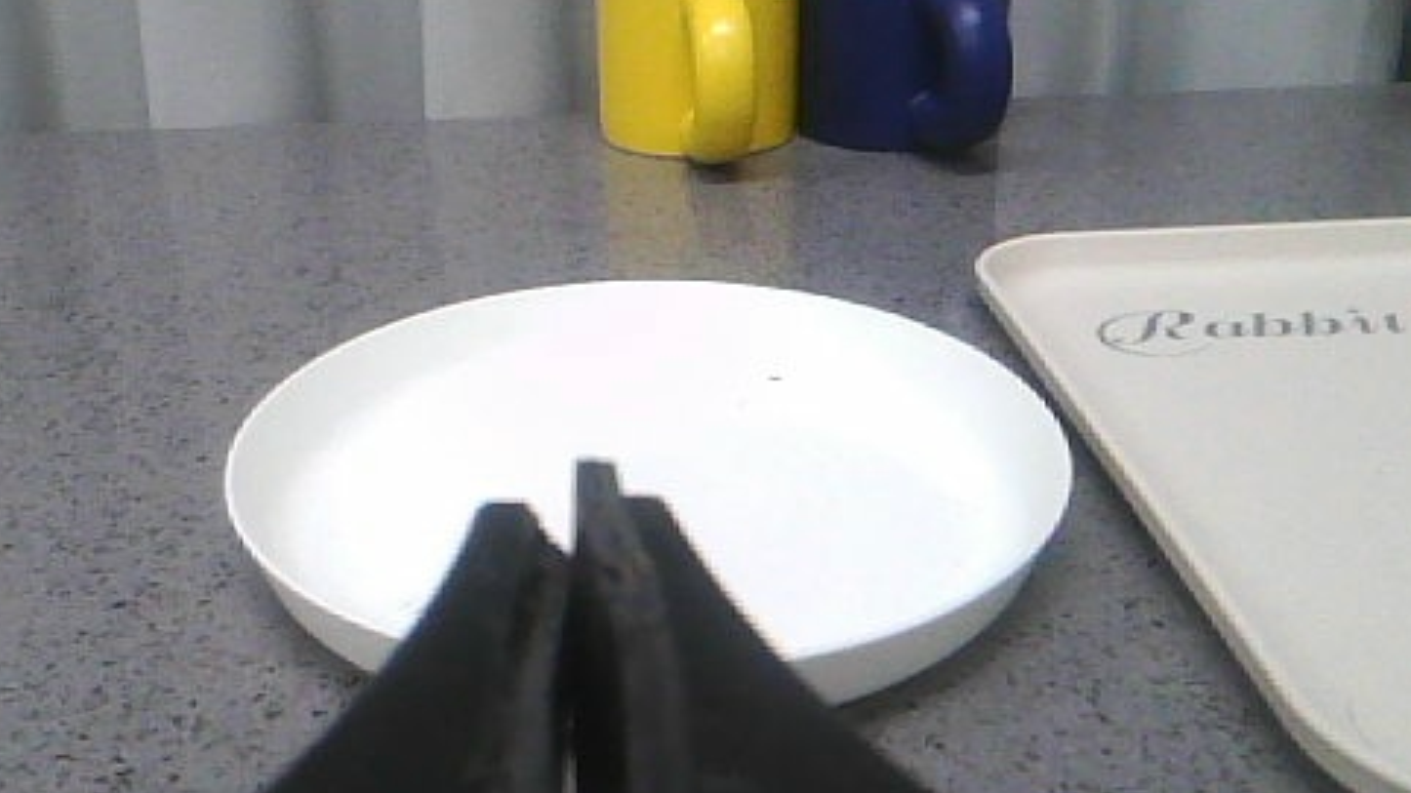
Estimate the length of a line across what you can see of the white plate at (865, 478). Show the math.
Actual size ≈ 17.9 cm
Edges: (230, 454), (1060, 511)
Size in the image = √((1060 - 230)² + (511 - 454)²) = 832 px
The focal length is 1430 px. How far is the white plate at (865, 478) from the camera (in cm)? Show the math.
Depth = focal length × actual size / size in the image = 1430 × 17.9 / 832 = 30.8 cm
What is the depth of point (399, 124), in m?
0.692
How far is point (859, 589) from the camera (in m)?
0.294
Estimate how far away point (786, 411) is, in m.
0.376
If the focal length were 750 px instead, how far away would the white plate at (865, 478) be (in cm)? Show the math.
Depth = focal length × actual size / size in the image = 750 × 17.9 / 832 = 16.1 cm
